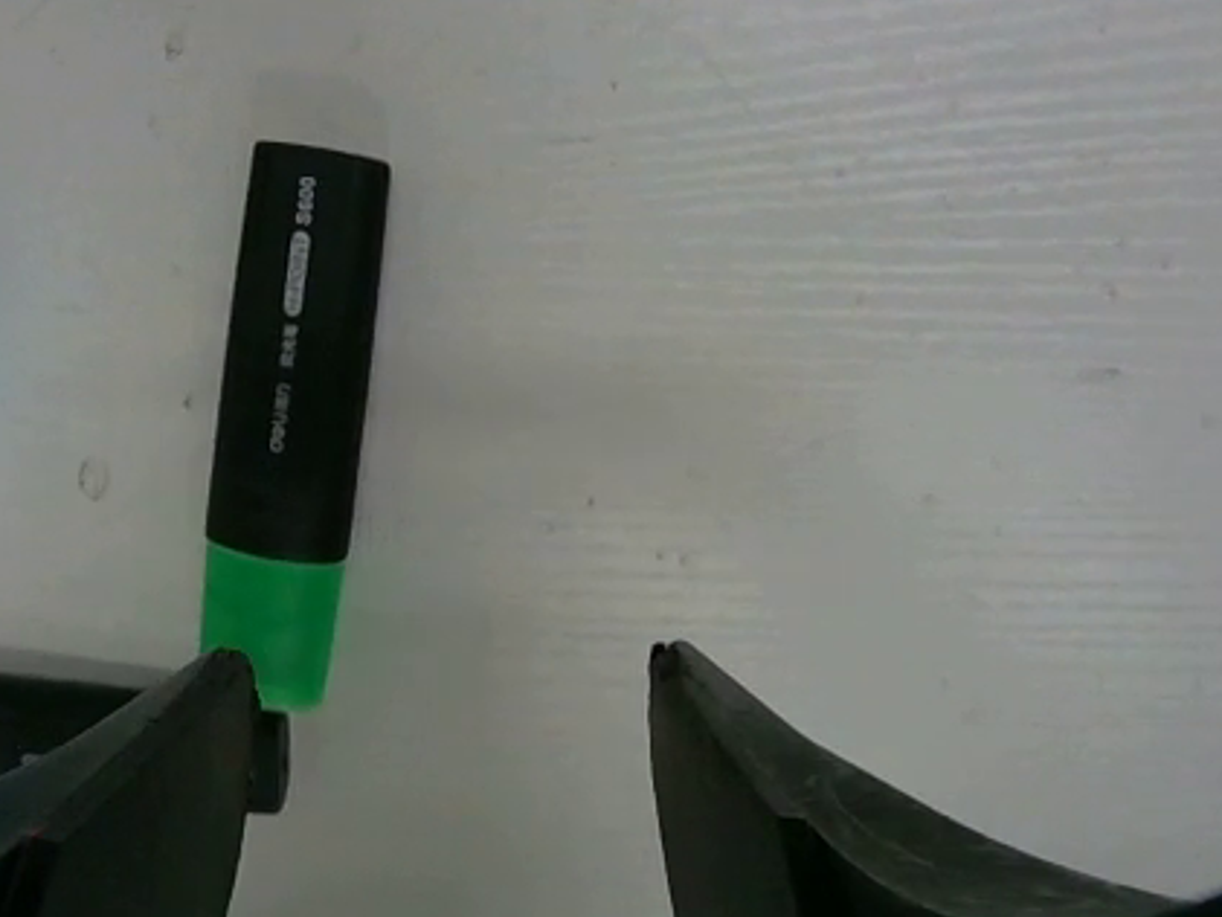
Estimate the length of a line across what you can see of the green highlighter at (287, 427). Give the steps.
Physical span ≈ 2.5 cm
Endpoints: (220, 419), (361, 436)
Apparent span = √((361 − 220)² + (436 − 419)²) = 142 px
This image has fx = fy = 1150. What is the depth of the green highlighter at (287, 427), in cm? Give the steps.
Depth = focal length × physical span / apparent span = 1150 × 2.5 / 142 = 20.2 cm
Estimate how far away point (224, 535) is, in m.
0.21
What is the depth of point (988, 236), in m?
0.19
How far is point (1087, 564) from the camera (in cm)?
21.0
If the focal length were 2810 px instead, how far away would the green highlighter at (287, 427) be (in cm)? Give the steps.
Depth = focal length × physical span / apparent span = 2810 × 2.5 / 142 = 49.5 cm
